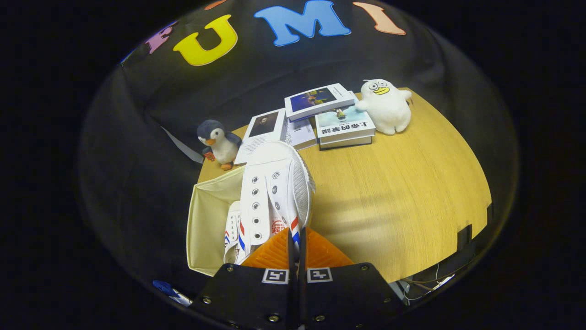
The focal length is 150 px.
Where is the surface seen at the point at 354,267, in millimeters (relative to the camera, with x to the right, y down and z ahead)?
(33, 64, 64)

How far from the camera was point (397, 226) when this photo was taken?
27.3 centimetres

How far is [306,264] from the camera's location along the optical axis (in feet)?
0.262

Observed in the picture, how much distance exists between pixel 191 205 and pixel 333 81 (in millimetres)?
813

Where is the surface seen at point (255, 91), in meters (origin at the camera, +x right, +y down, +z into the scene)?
(-0.207, -0.456, 0.634)

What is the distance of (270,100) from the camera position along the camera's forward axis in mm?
691

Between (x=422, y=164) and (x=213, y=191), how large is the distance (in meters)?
0.583

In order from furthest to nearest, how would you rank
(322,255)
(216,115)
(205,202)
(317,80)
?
(216,115) > (317,80) > (205,202) > (322,255)

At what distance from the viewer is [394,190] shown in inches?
12.64

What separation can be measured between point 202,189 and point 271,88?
611 millimetres

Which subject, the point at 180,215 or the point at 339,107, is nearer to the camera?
the point at 339,107

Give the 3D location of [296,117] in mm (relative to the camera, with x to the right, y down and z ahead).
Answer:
(-2, -201, 466)

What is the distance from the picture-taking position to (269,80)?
1.941 ft

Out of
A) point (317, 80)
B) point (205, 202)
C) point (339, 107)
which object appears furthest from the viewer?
point (317, 80)

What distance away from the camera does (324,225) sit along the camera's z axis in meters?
0.343

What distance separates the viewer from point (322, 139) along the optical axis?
40.9 centimetres

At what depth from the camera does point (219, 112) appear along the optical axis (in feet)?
2.314

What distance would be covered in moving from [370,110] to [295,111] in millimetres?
243

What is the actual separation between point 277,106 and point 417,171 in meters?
0.720

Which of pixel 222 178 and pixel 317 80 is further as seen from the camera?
pixel 317 80

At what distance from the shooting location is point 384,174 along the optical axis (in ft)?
1.155

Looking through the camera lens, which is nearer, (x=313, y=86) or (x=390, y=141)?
(x=390, y=141)

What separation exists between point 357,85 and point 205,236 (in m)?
0.943
